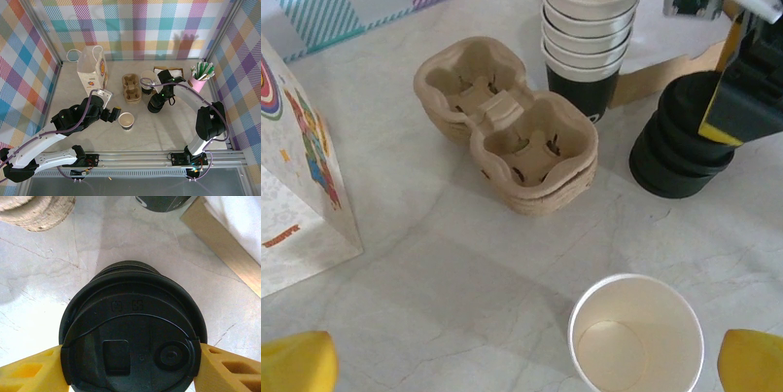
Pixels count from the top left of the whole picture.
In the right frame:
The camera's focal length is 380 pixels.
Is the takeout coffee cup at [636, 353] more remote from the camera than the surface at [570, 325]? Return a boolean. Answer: true
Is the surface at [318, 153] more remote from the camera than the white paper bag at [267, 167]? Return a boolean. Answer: true
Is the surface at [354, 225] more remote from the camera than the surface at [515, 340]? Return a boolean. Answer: true
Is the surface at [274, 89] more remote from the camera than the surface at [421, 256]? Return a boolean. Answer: false
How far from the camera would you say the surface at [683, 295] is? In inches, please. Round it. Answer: 14 inches
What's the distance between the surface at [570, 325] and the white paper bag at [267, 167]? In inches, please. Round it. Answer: 9 inches
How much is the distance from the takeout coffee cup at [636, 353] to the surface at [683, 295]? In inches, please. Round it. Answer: 3 inches
